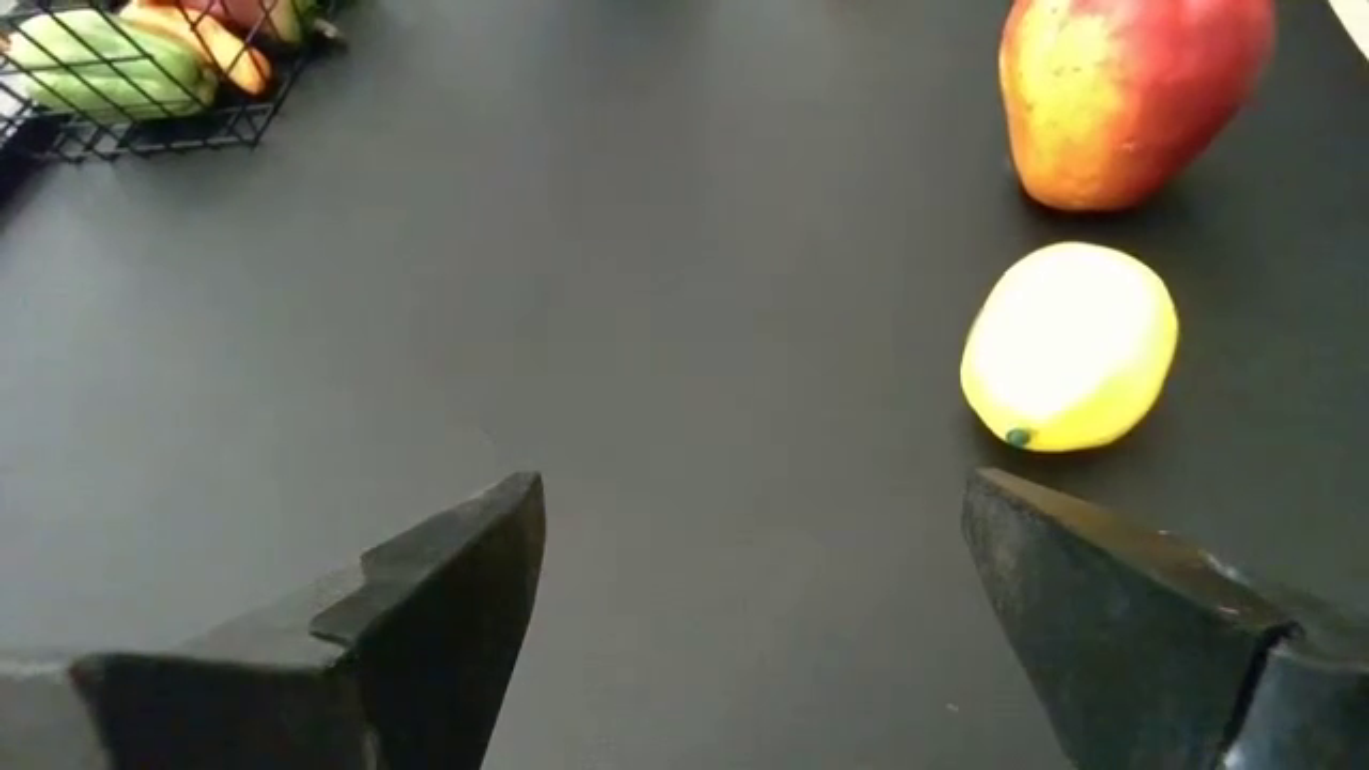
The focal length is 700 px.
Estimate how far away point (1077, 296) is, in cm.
19.2
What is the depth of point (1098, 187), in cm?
23.8
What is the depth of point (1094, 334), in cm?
18.7
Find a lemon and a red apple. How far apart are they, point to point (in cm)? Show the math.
Lemon: at (1070, 349), depth ~ 18.8 cm
Red apple: at (1132, 97), depth ~ 20.9 cm
Difference in the image plane ~ 8.4 cm
Depth difference = 20.9 - 18.8 = 2.1 cm
Total distance = sqrt(difference in the image plane**2 + depth difference**2) = sqrt(8.4**2 + 2.1**2) = 8.7 cm
